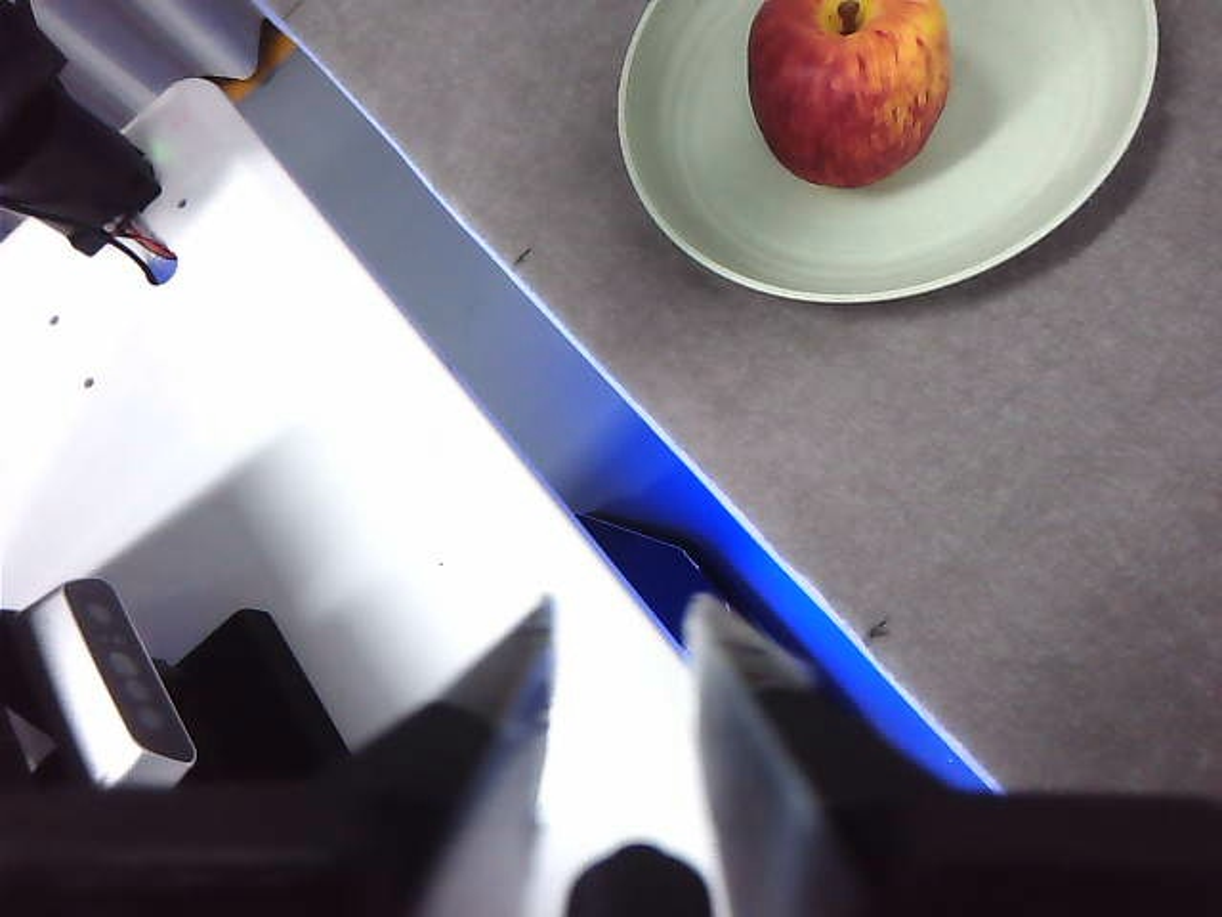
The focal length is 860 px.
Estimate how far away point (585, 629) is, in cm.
33.4
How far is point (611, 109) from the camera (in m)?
0.391
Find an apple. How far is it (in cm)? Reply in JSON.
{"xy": [846, 77], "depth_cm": 28.6}
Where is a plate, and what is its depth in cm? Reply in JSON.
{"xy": [1054, 75], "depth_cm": 32.9}
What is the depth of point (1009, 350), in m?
0.314
